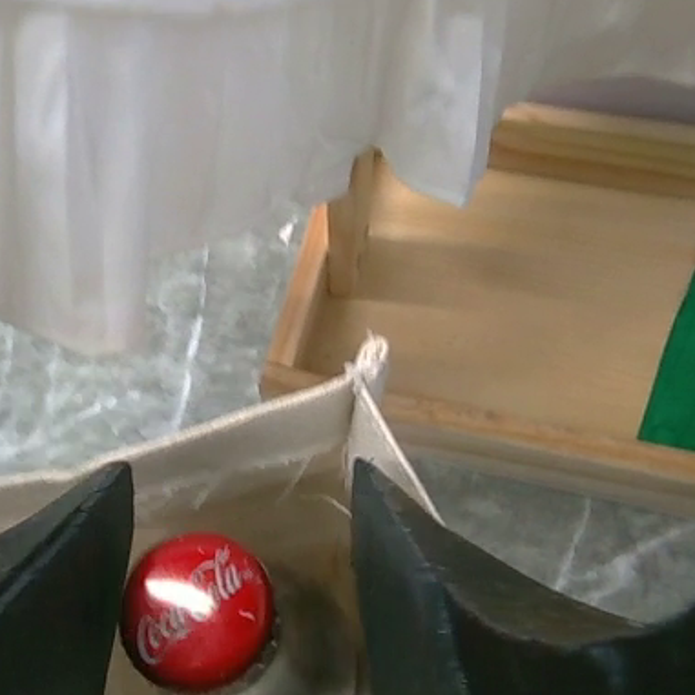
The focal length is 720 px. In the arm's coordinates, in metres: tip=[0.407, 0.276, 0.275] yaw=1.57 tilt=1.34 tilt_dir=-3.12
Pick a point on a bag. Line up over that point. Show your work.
Bag: at (259, 477)
Where the gripper would land: (267, 549)
Offset right in the image ≈ 0.000 m
Offset up in the image ≈ 0.013 m
Image right, in the arm's axes = (cos(yaw), sin(yaw)) = (cos(1.57), sin(1.57)) = (0.001, 1.000)
Image up, in the arm's axes = (-sin(yaw), cos(yaw)) = (-1.000, 0.001)
Move = offset right × image right + offset up × image up = 0.000 × (0.001, 1.000) + 0.013 × (-1.000, 0.001) = (-0.013, 0.000) m
Goal = tip + move = (0.407, 0.276) + (-0.013, 0.000) = (0.394, 0.276) m
Distance to move = √((-0.013)² + 0.000²) = 0.013 m
Lined up before the move (within 0.02 m)? 0.013 < 0.02, so yes
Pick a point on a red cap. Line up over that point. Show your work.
Red cap: at (199, 601)
Where the gripper would land: (267, 549)
Offset right in the image ≈ -0.003 m
Offset up in the image ≈ -0.028 m
Image right, in the arm's axes = (cos(yaw), sin(yaw)) = (cos(1.57), sin(1.57)) = (0.001, 1.000)
Image up, in the arm's axes = (-sin(yaw), cos(yaw)) = (-1.000, 0.001)
Move = offset right × image right + offset up × image up = -0.003 × (0.001, 1.000) + (-0.028) × (-1.000, 0.001) = (0.028, -0.003) m
Goal = tip + move = (0.407, 0.276) + (0.028, -0.003) = (0.435, 0.273) m
Distance to move = √(0.028² + (-0.003)²) = 0.028 m
Lined up before the move (within 0.02 m)? 0.028 ≥ 0.02, so no
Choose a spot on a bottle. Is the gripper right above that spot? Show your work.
Bottle: at (243, 646)
Where the gripper would land: (267, 549)
Offset right in the image ≈ 0.004 m
Offset up in the image ≈ -0.035 m
Image right, in the arm's axes = (cos(yaw), sin(yaw)) = (cos(1.57), sin(1.57)) = (0.001, 1.000)
Image up, in the arm's axes = (-sin(yaw), cos(yaw)) = (-1.000, 0.001)
Move = offset right × image right + offset up × image up = 0.004 × (0.001, 1.000) + (-0.035) × (-1.000, 0.001) = (0.035, 0.004) m
Goal = tip + move = (0.407, 0.276) + (0.035, 0.004) = (0.442, 0.280) m
Distance to move = √(0.035² + 0.004²) = 0.035 m
Lined up (within 0.02 m)? 0.035 ≥ 0.02, so no
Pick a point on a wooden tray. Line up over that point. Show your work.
Wooden tray: at (524, 305)
Where the gripper would land: (267, 549)
Offset right in the image ≈ 0.142 m
Offset up in the image ≈ 0.202 m
Image right, in the arm's axes = (cos(yaw), sin(yaw)) = (cos(1.57), sin(1.57)) = (0.001, 1.000)
Image up, in the arm's axes = (-sin(yaw), cos(yaw)) = (-1.000, 0.001)
Move = offset right × image right + offset up × image up = 0.142 × (0.001, 1.000) + 0.202 × (-1.000, 0.001) = (-0.202, 0.142) m
Goal = tip + move = (0.407, 0.276) + (-0.202, 0.142) = (0.205, 0.418) m
Distance to move = √((-0.202)² + 0.142²) = 0.247 m
Lined up before the move (within 0.02 m)? 0.247 ≥ 0.02, so no
